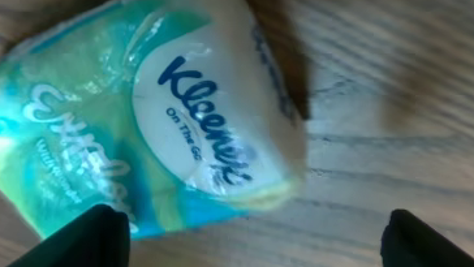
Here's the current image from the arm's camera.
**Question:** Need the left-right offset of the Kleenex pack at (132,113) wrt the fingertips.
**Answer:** Something like 2.3cm left.

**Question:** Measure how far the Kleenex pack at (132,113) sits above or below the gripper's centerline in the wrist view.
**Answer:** It's 2.8cm up.

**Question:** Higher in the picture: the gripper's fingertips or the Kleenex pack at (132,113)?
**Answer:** In the picture, the Kleenex pack at (132,113) appears higher than the gripper's fingertips.

